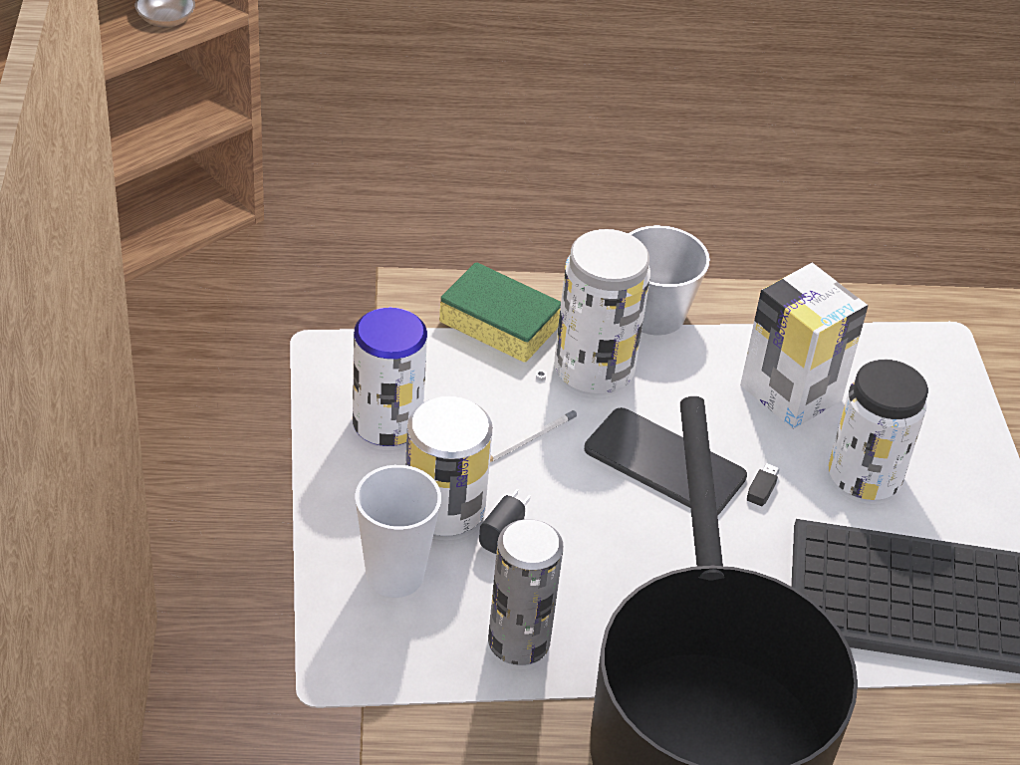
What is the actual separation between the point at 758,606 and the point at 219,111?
148.4 cm

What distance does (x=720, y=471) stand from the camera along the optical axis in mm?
1763

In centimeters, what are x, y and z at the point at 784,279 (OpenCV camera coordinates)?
(25.7, -9.7, 178.1)

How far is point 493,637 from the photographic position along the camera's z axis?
1590 mm

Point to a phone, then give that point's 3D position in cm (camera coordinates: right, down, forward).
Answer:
[657,457], at (13.8, 7.0, 177.0)

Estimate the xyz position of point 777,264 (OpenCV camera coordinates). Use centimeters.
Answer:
(41.1, -18.1, 292.2)

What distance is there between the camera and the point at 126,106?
2767mm

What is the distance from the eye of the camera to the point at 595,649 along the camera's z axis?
63.66 inches

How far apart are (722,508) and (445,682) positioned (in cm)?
32.1

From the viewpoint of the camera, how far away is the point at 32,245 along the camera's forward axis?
1445 millimetres

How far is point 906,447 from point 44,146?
79.5 cm

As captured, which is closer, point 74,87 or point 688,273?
point 74,87

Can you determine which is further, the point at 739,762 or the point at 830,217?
the point at 830,217

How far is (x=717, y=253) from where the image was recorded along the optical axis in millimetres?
2930

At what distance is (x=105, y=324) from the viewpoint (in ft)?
6.030

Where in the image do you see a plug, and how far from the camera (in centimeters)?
(500, 519), 166.8 centimeters

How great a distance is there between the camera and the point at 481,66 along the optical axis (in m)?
3.235

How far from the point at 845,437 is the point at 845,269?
4.056ft

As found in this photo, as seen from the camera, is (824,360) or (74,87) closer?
(74,87)
